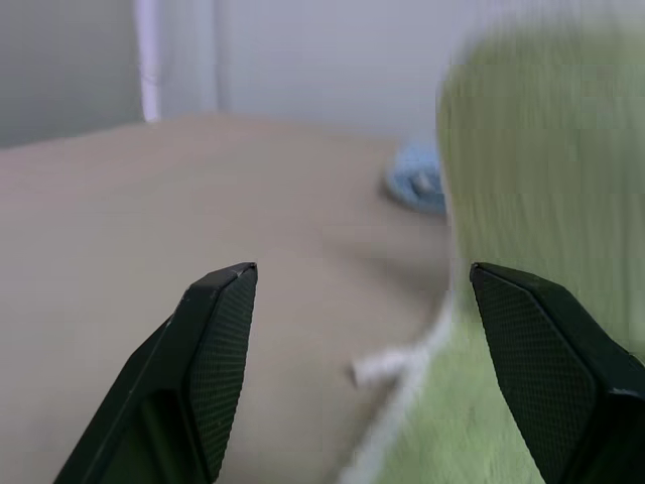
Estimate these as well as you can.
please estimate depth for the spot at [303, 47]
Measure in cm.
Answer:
Around 83.4 cm.
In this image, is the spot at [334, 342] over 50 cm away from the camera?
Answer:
No.
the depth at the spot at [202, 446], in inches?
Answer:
Around 2.5 in.
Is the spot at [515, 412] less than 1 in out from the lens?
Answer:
No.
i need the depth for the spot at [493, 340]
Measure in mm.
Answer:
Around 92 mm.
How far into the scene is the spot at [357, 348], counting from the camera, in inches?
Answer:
Around 8.4 in.
